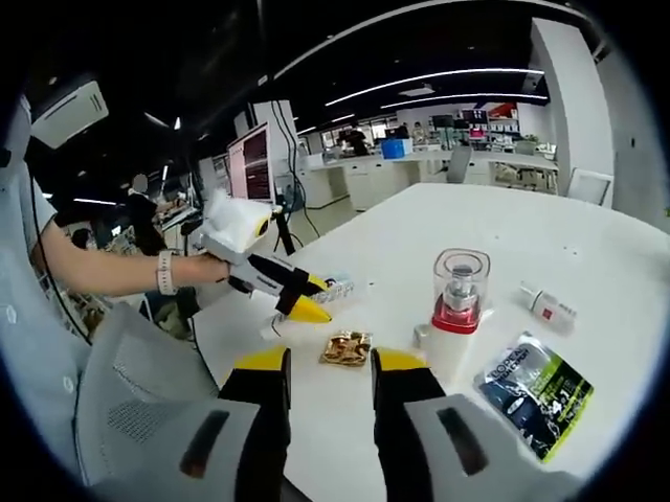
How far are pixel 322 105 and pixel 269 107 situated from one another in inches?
57.08

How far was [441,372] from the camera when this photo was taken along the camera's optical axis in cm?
15.6

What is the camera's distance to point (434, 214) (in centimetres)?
63.8

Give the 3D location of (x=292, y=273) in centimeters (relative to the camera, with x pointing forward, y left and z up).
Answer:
(29.5, 5.4, -3.1)

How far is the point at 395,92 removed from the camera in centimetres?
434.4

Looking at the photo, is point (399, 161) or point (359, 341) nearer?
point (359, 341)

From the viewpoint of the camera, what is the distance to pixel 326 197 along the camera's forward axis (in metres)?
3.82

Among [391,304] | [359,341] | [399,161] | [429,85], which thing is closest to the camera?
[359,341]

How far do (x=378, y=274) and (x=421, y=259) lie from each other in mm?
99

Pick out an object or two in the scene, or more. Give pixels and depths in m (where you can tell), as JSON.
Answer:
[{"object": "bottle", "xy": [455, 313], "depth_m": 0.131}, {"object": "dark green sachet", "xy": [535, 392]}, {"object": "tube", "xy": [335, 281]}, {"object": "red label", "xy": [545, 312]}, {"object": "gold sachet", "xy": [347, 348], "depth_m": 0.280}]

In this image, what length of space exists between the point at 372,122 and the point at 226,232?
568.9 cm

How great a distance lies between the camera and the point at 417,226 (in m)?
0.59

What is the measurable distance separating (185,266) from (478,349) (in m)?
0.39

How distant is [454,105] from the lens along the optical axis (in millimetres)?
4080

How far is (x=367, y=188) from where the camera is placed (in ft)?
9.52

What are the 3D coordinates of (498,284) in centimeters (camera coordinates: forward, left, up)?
(29.9, -28.7, -5.9)

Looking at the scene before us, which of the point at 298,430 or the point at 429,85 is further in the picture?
the point at 429,85

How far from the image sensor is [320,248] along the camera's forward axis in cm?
60.2
